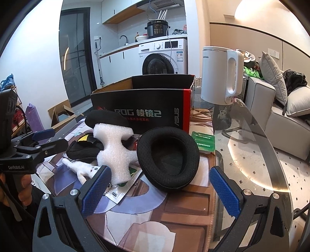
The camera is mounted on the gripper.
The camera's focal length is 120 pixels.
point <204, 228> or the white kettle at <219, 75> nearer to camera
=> point <204, 228>
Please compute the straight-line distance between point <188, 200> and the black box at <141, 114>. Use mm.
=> 180 mm
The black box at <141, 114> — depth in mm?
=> 239 mm
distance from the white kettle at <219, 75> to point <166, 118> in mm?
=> 295 mm
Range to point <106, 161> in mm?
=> 145 mm
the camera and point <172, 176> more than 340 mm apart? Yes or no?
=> no
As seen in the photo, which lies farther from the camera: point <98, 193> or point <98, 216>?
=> point <98, 216>
